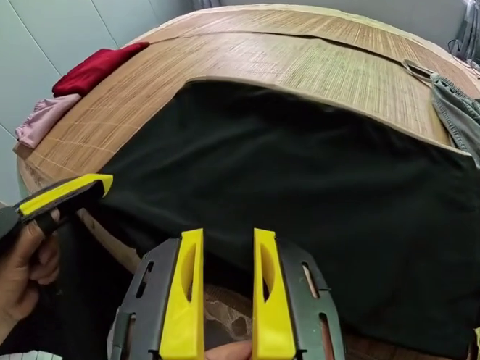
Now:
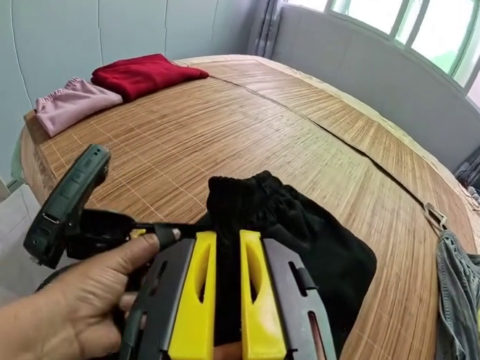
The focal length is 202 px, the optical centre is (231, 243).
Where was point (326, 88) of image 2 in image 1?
[275, 7]
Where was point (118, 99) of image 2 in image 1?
[76, 97]
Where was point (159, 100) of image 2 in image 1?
[108, 81]
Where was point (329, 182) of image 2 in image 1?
[268, 65]
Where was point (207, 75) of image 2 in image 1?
[148, 44]
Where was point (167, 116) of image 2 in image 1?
[114, 87]
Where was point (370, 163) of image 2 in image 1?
[324, 42]
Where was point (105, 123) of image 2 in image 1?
[70, 117]
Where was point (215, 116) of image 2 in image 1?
[153, 67]
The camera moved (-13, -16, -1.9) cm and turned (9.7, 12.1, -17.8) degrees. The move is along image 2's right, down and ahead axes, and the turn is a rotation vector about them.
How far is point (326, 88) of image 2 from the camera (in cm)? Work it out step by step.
Match in image 1: (275, 7)
Lens distortion: too large to triangulate
Depth by eye: about 100.9 cm
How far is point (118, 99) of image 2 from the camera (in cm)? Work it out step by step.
Match in image 1: (76, 97)
Lens distortion: too large to triangulate
Depth by eye: about 51.0 cm
